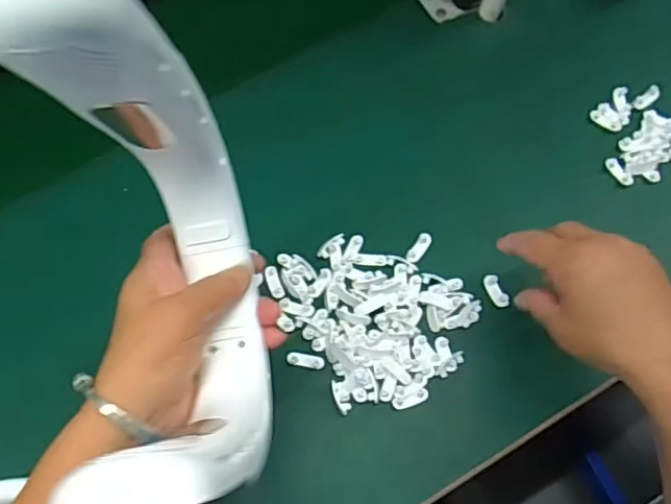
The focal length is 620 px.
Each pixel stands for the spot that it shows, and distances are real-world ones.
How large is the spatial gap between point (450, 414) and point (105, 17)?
0.36m

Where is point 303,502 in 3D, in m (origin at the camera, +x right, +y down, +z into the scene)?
(-0.023, 0.185, 0.429)

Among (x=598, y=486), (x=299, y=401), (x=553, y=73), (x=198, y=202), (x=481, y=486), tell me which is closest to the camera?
(x=198, y=202)

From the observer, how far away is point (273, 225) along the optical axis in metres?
0.53

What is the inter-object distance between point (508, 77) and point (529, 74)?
0.02 m

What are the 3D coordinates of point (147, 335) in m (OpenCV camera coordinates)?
(-0.097, 0.044, 0.311)

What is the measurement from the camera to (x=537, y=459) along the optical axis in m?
1.11

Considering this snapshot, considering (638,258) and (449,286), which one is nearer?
(638,258)

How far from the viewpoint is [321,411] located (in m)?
0.45

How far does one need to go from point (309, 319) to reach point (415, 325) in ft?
0.27

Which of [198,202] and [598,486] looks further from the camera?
[598,486]

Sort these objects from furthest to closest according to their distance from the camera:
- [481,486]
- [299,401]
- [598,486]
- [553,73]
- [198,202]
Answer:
[481,486] > [598,486] > [553,73] > [299,401] > [198,202]

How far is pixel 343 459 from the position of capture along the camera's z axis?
1.435ft

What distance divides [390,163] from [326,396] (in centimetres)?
24.6

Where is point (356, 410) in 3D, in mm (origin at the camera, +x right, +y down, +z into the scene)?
(16, 121, 450)

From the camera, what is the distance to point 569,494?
109.7 cm

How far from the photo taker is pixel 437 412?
45.6 cm

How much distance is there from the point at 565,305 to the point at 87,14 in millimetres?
309

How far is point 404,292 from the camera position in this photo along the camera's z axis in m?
0.49

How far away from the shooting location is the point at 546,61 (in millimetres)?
604

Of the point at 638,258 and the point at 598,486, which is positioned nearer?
the point at 638,258

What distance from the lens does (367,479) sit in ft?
1.41

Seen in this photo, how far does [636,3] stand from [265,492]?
1.817ft
